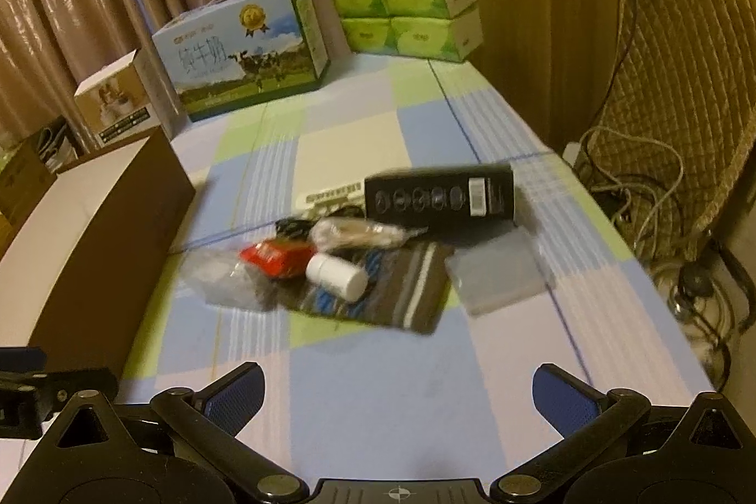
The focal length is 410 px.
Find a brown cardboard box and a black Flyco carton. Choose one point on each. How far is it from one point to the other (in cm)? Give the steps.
Brown cardboard box: at (74, 280), depth ≈ 29.3 cm
Black Flyco carton: at (453, 196), depth ≈ 33.5 cm
Gap in the image plane ≈ 35.2 cm
Depth gap = 33.5 − 29.3 = 4.2 cm
Straight-line distance = √(gap in the image plane² + depth gap²) = √(35.2² + 4.2²) = 35.4 cm
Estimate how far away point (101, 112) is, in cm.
55.7
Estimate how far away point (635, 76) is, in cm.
70.6
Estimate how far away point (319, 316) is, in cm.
35.3
